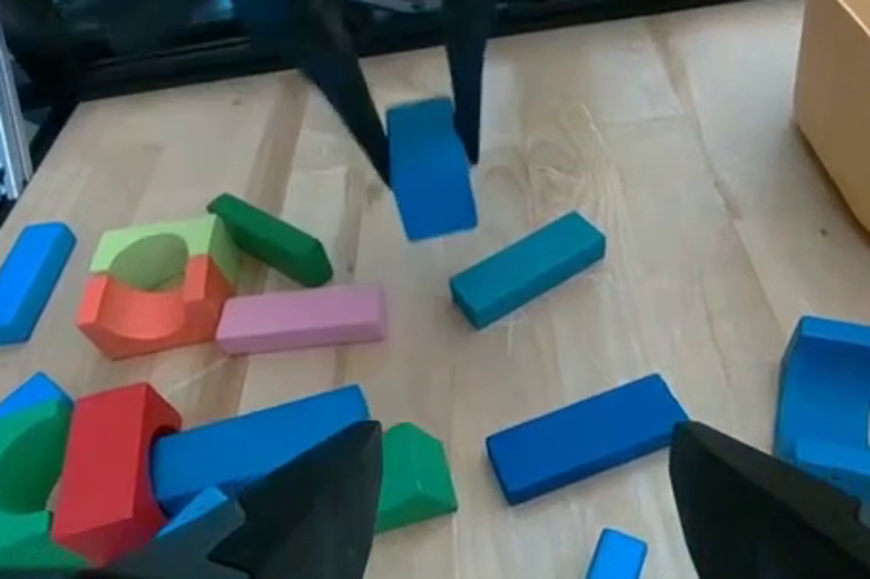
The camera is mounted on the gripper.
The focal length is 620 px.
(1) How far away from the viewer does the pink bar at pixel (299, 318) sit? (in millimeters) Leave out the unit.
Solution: 279
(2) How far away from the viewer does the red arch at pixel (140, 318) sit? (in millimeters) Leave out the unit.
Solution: 294
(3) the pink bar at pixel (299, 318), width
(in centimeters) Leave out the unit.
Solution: 2.7
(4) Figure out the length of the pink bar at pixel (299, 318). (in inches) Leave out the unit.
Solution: 3.0
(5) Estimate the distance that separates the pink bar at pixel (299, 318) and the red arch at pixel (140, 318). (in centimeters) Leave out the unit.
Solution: 8.1
